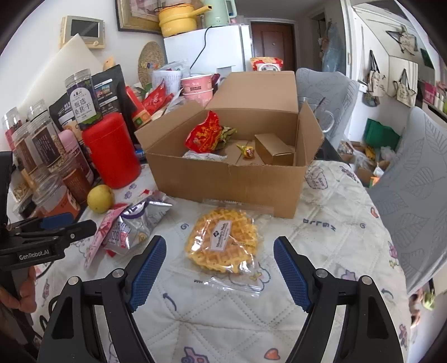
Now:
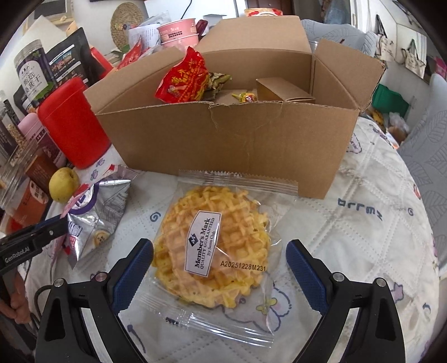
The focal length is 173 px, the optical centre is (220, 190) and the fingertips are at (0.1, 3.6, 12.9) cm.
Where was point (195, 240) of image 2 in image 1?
[217, 234]
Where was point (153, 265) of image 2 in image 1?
[187, 250]
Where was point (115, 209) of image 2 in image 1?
[152, 220]
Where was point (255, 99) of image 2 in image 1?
[253, 151]
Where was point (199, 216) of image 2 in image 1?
[220, 222]
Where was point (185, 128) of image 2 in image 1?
[212, 173]
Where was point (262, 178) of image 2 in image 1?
[254, 205]
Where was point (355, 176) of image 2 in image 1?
[317, 204]
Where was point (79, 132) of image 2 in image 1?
[117, 160]
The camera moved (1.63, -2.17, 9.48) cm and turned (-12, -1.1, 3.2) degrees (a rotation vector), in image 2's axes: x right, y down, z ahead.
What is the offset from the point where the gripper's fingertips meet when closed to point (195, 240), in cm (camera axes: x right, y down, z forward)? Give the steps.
Same point in image 1: (217, 234)
Lens distortion: small
Corrected for the turn = (217, 234) rotated by (12, 1.1, -3.2) degrees = (222, 197)
Parallax in y = 197 - 240 = -43 px
Pixels from centre = 197 - 190 = 7 px
Depth = (focal length · move down - pixels from centre · move ahead) / parallax = (173 · (-2.17) - 7 · 9.48) / (-43) = (-375.41 - 66.36) / (-43) = -441.77 / (-43) = 10.3 cm
Right of the camera ≈ -1.6 cm
Down from the camera ≈ 3.1 cm
From the fingertips = (right, down, depth) - fingertips = (-1.6, 3.1, 10.3) - (0.1, 3.6, 12.9) = (-1.7, -0.5, -2.6) cm
Between the fingers? maybe
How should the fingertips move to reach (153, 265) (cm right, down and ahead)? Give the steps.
Same point in image 1: (187, 250)
Lens distortion: too large to triangulate
Depth by eye ≈ 10.9 cm
Right of the camera ≈ -4.8 cm
Down from the camera ≈ 5.3 cm
From the fingertips = (right, down, depth) - fingertips = (-4.8, 5.3, 10.9) - (0.1, 3.6, 12.9) = (-4.9, 1.7, -2.0) cm
Between the fingers? maybe
